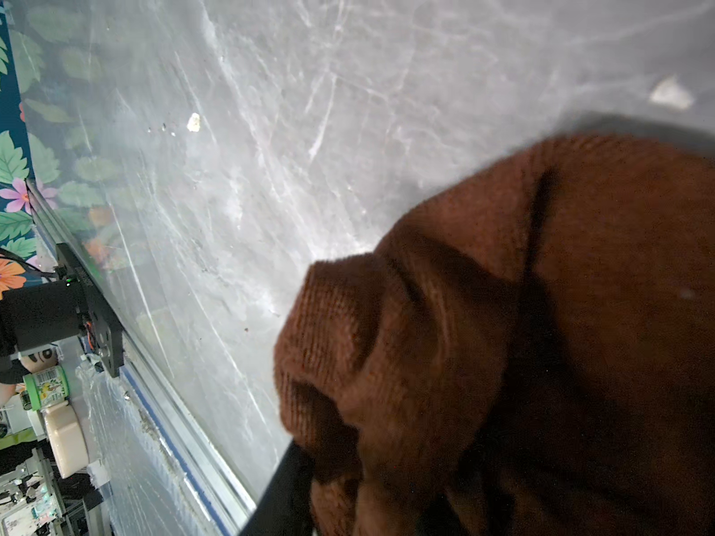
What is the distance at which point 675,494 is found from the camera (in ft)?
0.215

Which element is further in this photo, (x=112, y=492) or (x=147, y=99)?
(x=112, y=492)

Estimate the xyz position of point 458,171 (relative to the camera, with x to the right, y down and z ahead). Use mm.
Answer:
(27, -24, 82)

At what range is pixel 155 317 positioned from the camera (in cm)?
23.8

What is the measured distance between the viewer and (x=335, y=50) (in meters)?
0.096

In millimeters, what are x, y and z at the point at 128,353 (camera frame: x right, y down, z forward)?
(-238, 83, 300)

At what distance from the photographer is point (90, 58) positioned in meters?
0.220

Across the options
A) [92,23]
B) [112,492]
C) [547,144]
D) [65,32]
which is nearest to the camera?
[547,144]

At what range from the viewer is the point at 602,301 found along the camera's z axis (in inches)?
2.60

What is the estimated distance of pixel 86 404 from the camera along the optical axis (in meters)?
0.516

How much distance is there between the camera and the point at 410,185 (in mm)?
90

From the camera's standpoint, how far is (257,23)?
113mm

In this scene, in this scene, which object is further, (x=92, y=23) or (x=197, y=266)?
(x=92, y=23)

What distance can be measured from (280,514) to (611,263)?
0.276 ft

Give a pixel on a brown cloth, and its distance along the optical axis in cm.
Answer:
(550, 325), 7.2 cm

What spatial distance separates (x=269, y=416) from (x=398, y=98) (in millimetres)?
155

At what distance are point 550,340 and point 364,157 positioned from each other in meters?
0.069

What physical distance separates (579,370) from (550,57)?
0.064 m
